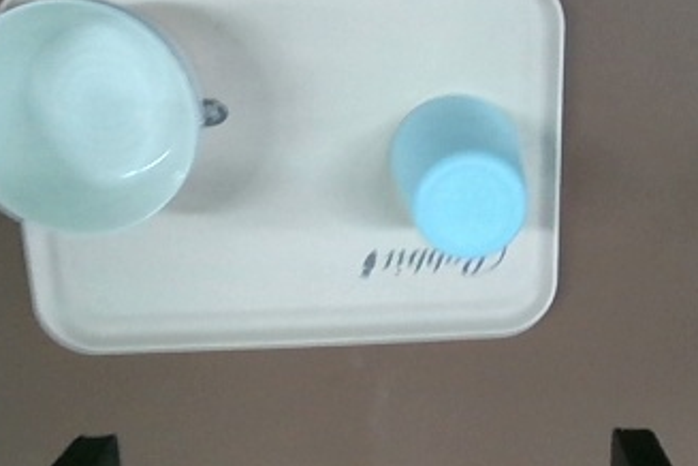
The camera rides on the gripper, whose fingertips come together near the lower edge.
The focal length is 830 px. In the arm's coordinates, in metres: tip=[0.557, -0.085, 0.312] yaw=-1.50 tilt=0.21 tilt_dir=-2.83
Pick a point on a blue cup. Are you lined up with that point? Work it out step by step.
Blue cup: pixel (455, 146)
Going straight down, the gripper lands at: (375, 87)
Offset right in the picture ≈ 0.039 m
Offset up in the picture ≈ -0.015 m
Picture right, in the arm's axes = (cos(yaw), sin(yaw)) = (cos(-1.50), sin(-1.50)) = (0.071, -0.997)
Picture up, in the arm's axes = (-sin(yaw), cos(yaw)) = (0.997, 0.071)
Move = offset right × picture right + offset up × picture up = 0.039 × (0.071, -0.997) + (-0.015) × (0.997, 0.071) = (-0.012, -0.040) m
Target = tip + move = (0.557, -0.085) + (-0.012, -0.040) = (0.545, -0.125) m
Length of the move = √((-0.012)² + (-0.040)²) = 0.042 m
Lined up (within 0.02 m)? 0.042 ≥ 0.02, so no
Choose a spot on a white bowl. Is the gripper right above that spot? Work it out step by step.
White bowl: pixel (71, 103)
Going straight down, the gripper lands at: (375, 87)
Offset right in the picture ≈ -0.159 m
Offset up in the picture ≈ 0.002 m
Picture right, in the arm's axes = (cos(yaw), sin(yaw)) = (cos(-1.50), sin(-1.50)) = (0.071, -0.997)
Picture up, in the arm's axes = (-sin(yaw), cos(yaw)) = (0.997, 0.071)
Move = offset right × picture right + offset up × picture up = -0.159 × (0.071, -0.997) + 0.002 × (0.997, 0.071) = (-0.009, 0.159) m
Target = tip + move = (0.557, -0.085) + (-0.009, 0.159) = (0.548, 0.074) m
Length of the move = √((-0.009)² + 0.159²) = 0.159 m
Lined up (within 0.02 m)? 0.159 ≥ 0.02, so no
